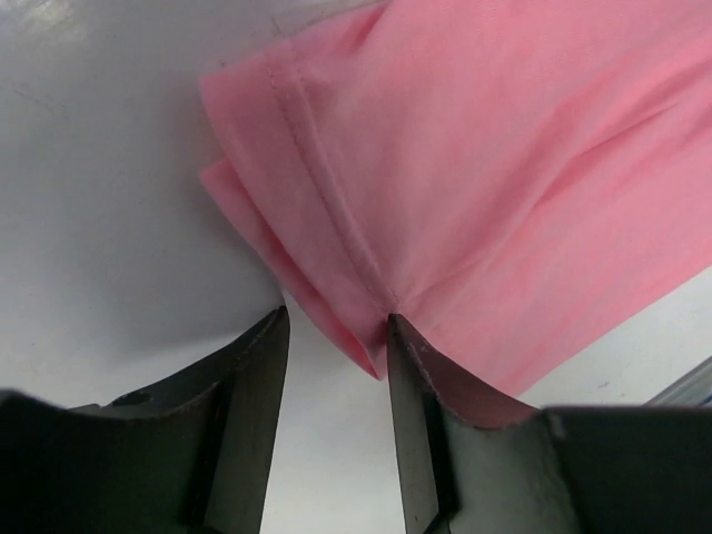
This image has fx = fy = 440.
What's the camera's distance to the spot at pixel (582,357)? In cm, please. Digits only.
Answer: 26.4
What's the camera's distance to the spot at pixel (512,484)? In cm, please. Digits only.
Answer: 4.3
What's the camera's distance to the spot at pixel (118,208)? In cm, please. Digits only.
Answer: 11.0
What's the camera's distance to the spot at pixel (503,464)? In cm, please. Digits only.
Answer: 4.5
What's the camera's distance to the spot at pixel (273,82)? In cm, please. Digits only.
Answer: 10.9
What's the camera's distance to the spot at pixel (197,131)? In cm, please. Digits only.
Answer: 10.8
